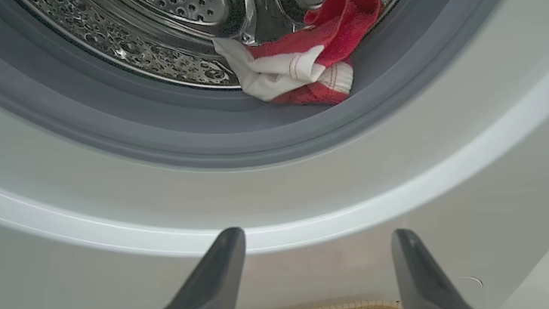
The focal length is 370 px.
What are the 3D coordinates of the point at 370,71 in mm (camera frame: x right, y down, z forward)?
(61, -52, 235)

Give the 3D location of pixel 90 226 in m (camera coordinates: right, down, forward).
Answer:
(-0.124, 0.050, 0.265)

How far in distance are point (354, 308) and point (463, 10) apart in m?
0.252

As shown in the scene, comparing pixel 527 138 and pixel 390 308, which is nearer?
pixel 527 138

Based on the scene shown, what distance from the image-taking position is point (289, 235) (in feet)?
0.916

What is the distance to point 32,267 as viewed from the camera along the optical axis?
29.0 centimetres

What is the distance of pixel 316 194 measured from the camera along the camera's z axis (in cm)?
26.8

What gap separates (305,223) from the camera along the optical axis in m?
0.280

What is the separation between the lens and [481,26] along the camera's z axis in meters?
0.197

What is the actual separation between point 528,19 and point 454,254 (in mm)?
194

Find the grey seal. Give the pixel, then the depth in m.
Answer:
[69, 118], 0.227 m

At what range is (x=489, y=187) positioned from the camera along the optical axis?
0.823ft

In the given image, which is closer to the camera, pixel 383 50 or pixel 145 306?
pixel 383 50

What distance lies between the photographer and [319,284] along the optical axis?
32.1cm

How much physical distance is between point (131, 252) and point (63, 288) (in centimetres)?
8.2

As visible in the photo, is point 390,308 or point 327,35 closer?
point 327,35

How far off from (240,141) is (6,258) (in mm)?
197

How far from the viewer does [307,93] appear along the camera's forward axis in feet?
0.804
